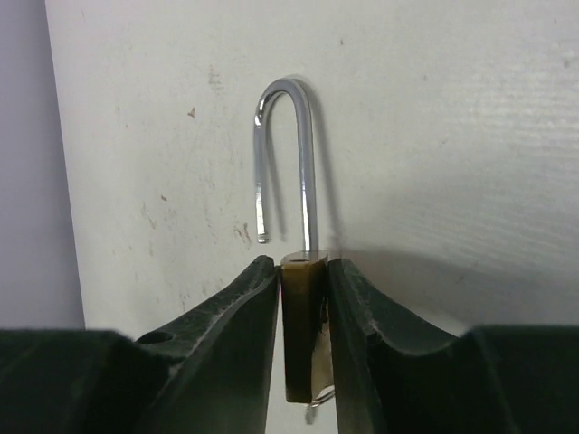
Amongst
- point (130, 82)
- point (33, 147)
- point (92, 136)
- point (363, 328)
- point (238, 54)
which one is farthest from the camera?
point (33, 147)

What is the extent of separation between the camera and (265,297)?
0.12 metres

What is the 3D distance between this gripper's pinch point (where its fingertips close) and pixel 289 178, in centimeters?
6.4

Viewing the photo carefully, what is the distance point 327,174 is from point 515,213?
0.273ft

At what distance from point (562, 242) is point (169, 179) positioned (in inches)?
10.99

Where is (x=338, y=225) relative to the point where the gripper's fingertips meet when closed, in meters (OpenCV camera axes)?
(0.018, -0.014, 0.028)

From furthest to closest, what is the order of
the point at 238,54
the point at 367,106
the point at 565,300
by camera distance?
the point at 238,54 > the point at 367,106 > the point at 565,300

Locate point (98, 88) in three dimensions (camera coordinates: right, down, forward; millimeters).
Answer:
(-209, -142, 439)

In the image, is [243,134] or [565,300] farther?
[243,134]

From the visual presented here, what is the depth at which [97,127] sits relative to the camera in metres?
0.46

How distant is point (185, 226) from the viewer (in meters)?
0.31

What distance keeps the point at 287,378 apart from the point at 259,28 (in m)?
0.17

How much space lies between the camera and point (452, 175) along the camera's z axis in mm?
131

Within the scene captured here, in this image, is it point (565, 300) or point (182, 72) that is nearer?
point (565, 300)

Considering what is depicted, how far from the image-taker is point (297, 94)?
18.2cm

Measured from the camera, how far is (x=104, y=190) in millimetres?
480

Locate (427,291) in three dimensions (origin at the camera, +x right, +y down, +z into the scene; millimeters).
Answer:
(52, 28, 146)

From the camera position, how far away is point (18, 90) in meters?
0.61

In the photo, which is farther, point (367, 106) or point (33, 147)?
point (33, 147)

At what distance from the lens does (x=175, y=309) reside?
0.36m

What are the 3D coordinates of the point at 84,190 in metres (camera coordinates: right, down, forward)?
(-0.287, -0.038, 0.564)

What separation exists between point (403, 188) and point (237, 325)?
0.09m

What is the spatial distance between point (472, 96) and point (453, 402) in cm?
11.2

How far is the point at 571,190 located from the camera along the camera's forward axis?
0.10 meters

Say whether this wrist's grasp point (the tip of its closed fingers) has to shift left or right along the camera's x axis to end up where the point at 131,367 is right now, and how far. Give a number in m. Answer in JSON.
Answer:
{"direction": "left", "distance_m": 0.020}

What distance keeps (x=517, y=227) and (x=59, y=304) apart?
31.10 inches

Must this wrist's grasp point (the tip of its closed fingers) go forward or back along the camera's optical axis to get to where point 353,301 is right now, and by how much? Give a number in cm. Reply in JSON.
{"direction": "back", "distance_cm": 5.1}
